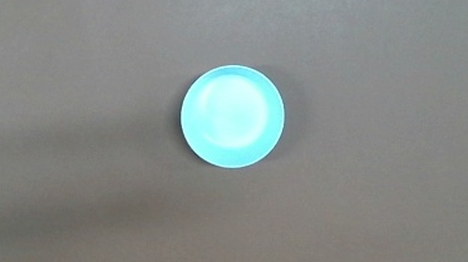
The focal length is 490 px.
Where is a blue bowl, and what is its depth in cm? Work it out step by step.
Location: (231, 117)
Endpoints: (180, 117), (285, 117)
Size in pixels = 285 - 180 = 105 px
True size ≈ 12.6 cm
Distance = focal length × true size / size in pixels = 490 × 12.6 / 105 = 58.8 cm
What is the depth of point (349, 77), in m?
0.595
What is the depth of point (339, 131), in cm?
60.9
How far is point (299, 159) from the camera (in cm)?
61.8
